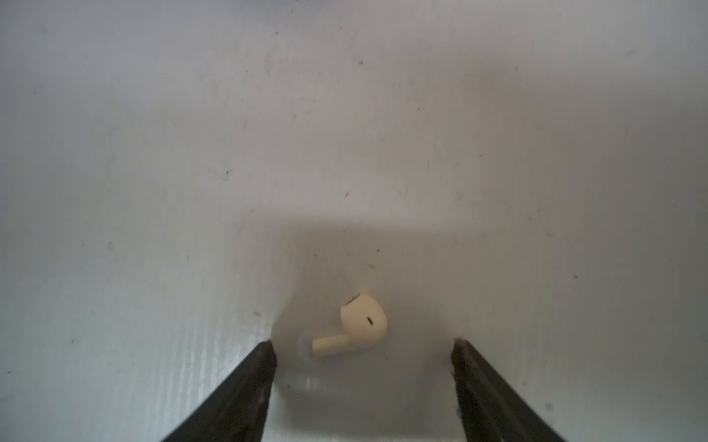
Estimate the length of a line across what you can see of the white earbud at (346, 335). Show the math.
Physical size: about 3.1 cm
Edges: (319, 357), (381, 308)
Size in pixels = sqrt((381 - 319)^2 + (357 - 308)^2) = 79 px
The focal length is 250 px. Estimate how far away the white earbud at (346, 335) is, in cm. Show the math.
Depth = focal length * physical size / size in pixels = 250 * 3.1 / 79 = 9.8 cm
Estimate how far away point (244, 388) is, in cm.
7.5
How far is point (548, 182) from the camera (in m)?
0.102
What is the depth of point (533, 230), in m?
0.101
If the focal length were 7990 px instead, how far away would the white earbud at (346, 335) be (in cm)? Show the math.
Depth = focal length * physical size / size in pixels = 7990 * 3.1 / 79 = 313.5 cm
